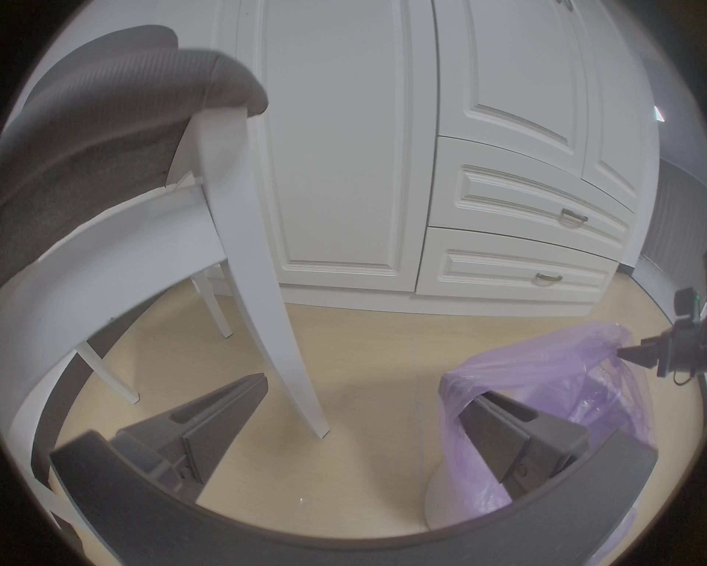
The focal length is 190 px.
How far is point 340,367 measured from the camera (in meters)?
0.406

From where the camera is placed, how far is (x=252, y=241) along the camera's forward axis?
9.1cm

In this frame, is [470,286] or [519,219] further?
[470,286]

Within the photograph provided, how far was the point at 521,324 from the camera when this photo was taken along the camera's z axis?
0.473 m

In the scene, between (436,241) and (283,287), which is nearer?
(436,241)

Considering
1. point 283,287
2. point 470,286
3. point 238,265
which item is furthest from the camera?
point 283,287

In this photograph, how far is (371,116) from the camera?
0.277 metres

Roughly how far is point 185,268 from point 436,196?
16.01 inches

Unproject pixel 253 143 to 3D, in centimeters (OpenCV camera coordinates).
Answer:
(-21.2, -30.1, 32.3)

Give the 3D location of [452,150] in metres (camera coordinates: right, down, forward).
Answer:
(0.187, -0.252, 0.289)

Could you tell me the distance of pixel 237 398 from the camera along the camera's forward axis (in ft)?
0.216

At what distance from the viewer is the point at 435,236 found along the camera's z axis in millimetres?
395

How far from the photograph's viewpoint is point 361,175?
0.345m

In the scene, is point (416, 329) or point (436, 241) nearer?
point (436, 241)

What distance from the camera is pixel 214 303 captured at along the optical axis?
40.8cm

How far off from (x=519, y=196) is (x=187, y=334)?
947 millimetres

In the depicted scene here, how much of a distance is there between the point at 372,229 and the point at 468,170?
23.4cm

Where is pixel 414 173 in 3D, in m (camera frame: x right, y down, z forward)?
(0.119, -0.214, 0.328)

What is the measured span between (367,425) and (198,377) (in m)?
0.409

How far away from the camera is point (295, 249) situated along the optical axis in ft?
1.511

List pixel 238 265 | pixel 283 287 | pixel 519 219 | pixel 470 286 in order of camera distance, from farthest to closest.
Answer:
pixel 283 287, pixel 470 286, pixel 519 219, pixel 238 265

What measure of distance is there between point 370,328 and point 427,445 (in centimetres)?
30.6

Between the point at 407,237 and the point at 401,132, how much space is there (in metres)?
0.214
